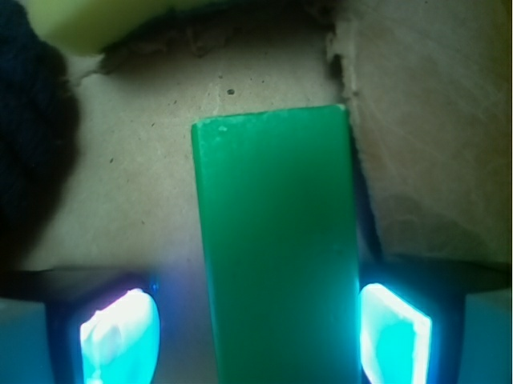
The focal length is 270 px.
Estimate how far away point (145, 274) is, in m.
0.06
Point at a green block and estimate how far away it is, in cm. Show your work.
Location: (276, 241)
Edge pixels: (204, 257), (357, 242)
Size in the image = sqrt((357 - 204)**2 + (257 - 242)**2) = 154 px
True size ~ 3.3 cm
Distance = focal length * true size / size in the image = 270 * 3.3 / 154 = 5.8 cm
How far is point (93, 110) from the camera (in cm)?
6.2
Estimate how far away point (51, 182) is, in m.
0.06
